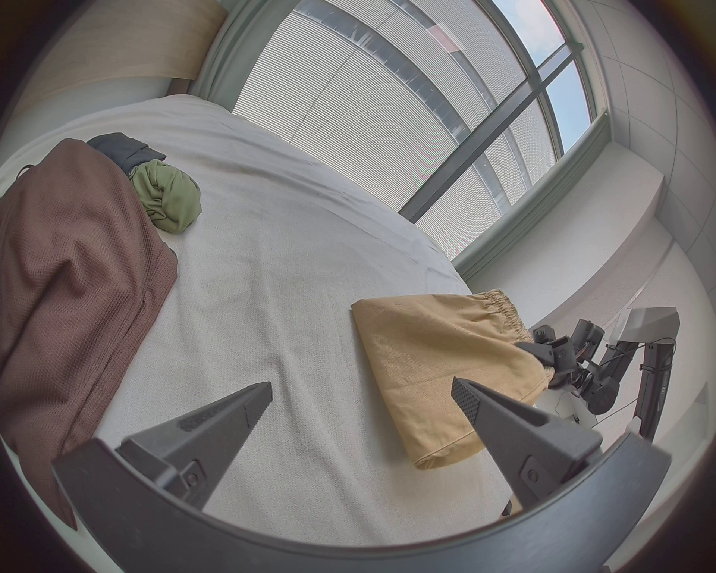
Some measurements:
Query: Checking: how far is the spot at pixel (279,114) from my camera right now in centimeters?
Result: approximately 78.1 cm
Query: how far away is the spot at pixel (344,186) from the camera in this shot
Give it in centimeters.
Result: approximately 81.6 cm
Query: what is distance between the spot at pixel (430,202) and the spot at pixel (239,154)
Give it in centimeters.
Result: approximately 129.1 cm
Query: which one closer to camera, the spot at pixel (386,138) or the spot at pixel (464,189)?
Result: the spot at pixel (386,138)
